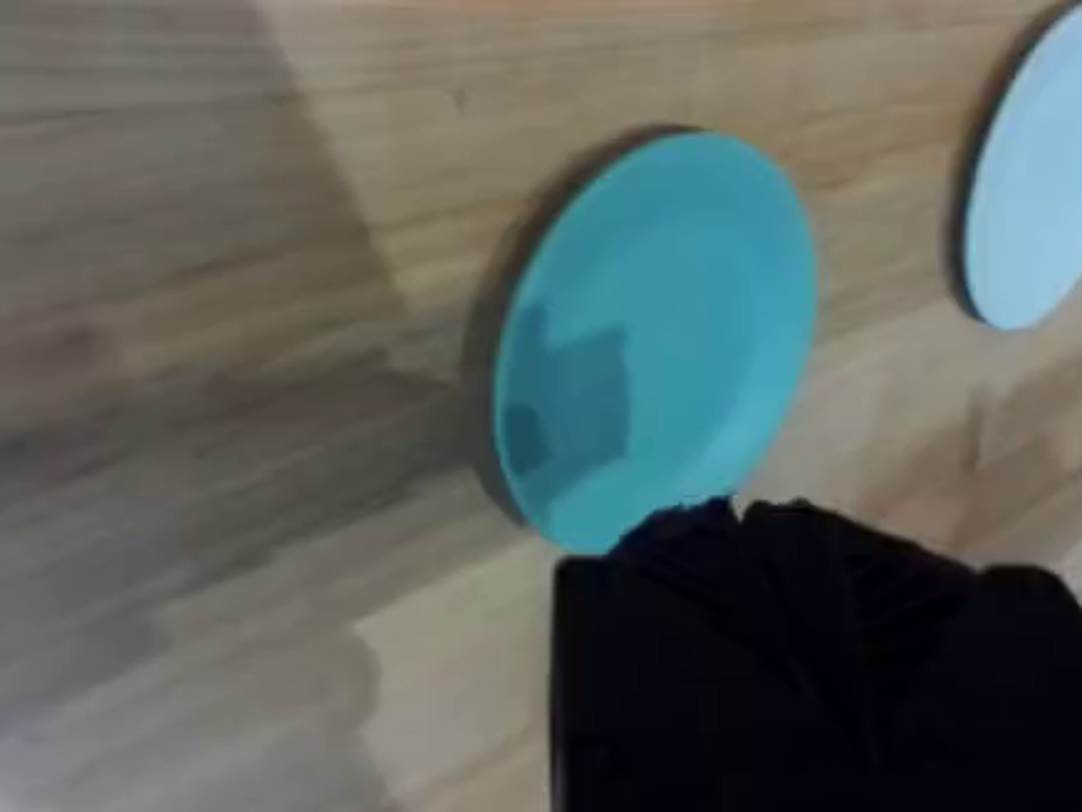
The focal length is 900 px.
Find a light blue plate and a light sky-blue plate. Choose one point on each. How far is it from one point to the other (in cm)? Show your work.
Light blue plate: at (657, 330), depth ≈ 24.0 cm
Light sky-blue plate: at (1060, 152), depth ≈ 33.1 cm
Offset in the image plane ≈ 17.9 cm
Depth offset = 33.1 − 24.0 = 9.1 cm
Straight-line distance = √(offset in the image plane² + depth offset²) = √(17.9² + 9.1²) = 20.1 cm
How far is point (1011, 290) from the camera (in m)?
0.344
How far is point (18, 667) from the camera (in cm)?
17.4
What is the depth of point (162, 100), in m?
0.154
